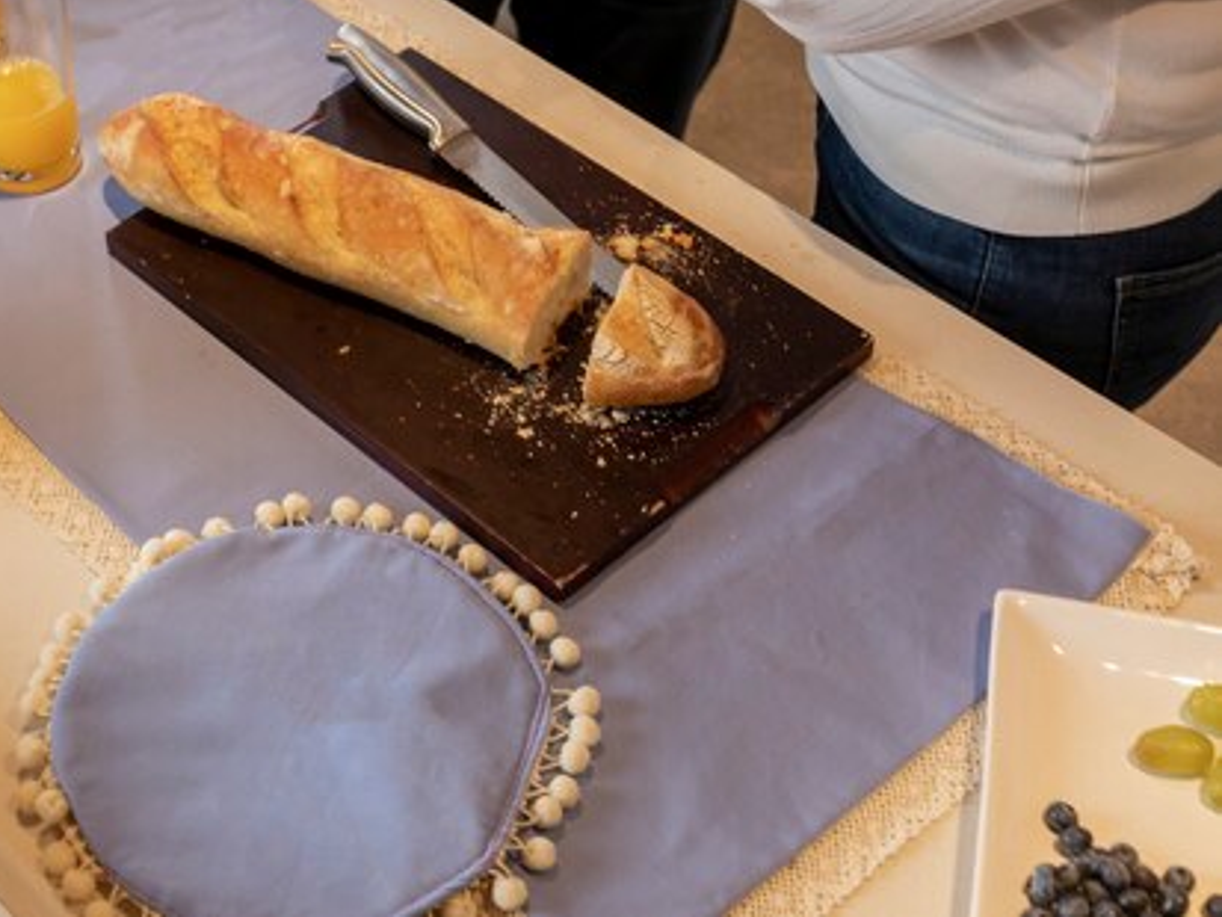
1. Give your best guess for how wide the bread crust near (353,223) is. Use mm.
61 mm
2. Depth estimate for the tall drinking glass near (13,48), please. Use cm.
144 cm
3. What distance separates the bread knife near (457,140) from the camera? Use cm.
140 cm
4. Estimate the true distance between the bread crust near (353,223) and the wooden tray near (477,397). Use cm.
10 cm
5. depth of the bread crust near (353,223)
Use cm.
133 cm
